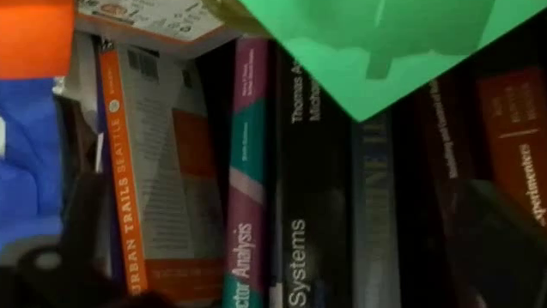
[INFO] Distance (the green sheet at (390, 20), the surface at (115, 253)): 21.2 centimetres
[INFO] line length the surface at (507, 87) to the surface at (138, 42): 20.1 centimetres
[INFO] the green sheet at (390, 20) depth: 21.9 centimetres
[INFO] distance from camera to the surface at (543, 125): 33.1 centimetres
